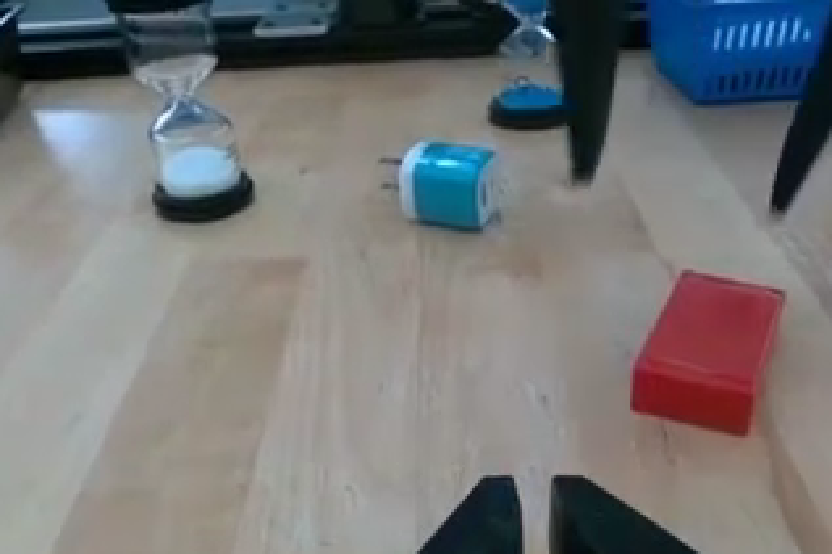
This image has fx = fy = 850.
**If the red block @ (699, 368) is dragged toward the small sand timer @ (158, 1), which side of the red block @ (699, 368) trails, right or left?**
Right.

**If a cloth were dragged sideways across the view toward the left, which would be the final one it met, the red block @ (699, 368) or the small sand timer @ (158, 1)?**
The small sand timer.

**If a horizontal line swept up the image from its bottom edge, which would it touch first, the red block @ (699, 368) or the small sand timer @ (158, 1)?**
The red block.

